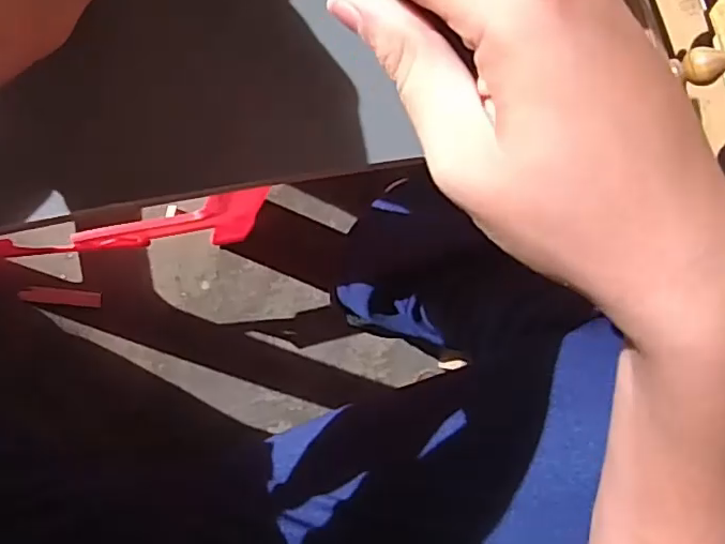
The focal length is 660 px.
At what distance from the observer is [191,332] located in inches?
26.42

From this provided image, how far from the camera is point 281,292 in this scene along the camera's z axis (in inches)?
27.99

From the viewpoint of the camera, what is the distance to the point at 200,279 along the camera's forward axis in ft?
2.22

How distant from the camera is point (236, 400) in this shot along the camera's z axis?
26.94 inches

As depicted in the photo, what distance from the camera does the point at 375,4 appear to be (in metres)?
0.18

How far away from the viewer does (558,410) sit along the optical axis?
353 millimetres

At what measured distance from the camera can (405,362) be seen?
2.456ft

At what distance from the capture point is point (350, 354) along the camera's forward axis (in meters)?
0.73

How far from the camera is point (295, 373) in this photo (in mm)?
706
